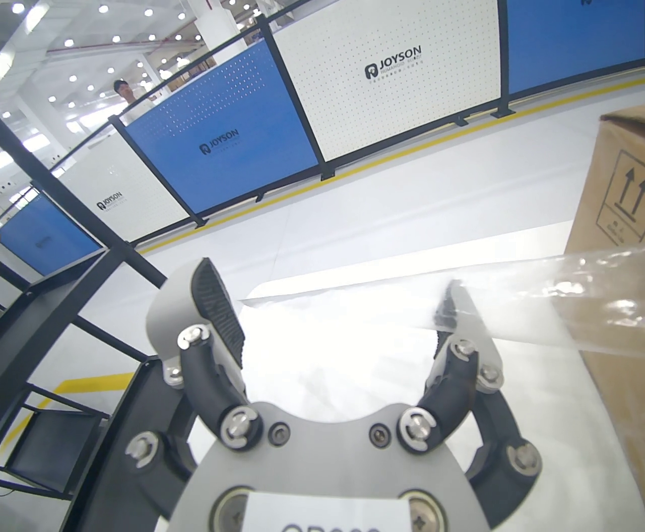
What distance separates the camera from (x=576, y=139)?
4.173 feet

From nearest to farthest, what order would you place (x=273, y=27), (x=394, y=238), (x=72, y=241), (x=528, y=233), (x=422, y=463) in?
(x=422, y=463) → (x=528, y=233) → (x=394, y=238) → (x=273, y=27) → (x=72, y=241)

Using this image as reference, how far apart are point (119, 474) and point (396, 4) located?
2.516 m

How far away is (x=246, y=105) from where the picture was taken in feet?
5.972

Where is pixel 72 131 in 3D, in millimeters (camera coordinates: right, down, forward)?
(-3716, -1947, 3166)

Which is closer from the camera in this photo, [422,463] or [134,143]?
[422,463]

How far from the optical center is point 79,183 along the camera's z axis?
2.131 m

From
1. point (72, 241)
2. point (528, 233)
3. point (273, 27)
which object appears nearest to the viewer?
point (528, 233)

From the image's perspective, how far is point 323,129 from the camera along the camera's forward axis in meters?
1.947

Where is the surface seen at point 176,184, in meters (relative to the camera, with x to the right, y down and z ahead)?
(-1.484, -0.793, 2.275)

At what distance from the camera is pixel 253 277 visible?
4.897 ft

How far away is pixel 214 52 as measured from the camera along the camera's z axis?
1600 mm

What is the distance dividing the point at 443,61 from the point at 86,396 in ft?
10.330

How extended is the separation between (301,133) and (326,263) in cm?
126.1

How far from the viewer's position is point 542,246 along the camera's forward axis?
253mm

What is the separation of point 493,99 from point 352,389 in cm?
242.9

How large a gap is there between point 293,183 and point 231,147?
607 mm

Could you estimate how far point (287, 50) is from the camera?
1.599 meters

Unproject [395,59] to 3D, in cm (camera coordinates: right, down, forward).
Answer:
(46.8, -146.0, 162.8)

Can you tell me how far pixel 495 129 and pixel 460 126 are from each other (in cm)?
30.8

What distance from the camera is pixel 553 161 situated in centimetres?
122.7

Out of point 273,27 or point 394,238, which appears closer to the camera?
point 394,238

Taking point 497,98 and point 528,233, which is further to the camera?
point 497,98
